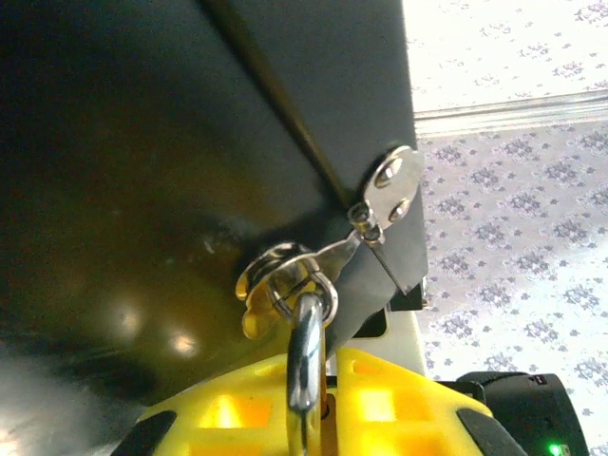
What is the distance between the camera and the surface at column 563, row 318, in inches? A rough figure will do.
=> 23 in
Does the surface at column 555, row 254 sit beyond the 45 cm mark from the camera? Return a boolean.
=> true
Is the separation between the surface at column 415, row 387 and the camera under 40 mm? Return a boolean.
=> false
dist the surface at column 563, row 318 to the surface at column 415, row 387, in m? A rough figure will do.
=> 0.66 m
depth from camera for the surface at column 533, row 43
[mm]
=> 590 mm
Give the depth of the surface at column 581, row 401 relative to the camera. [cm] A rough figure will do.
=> 54 cm
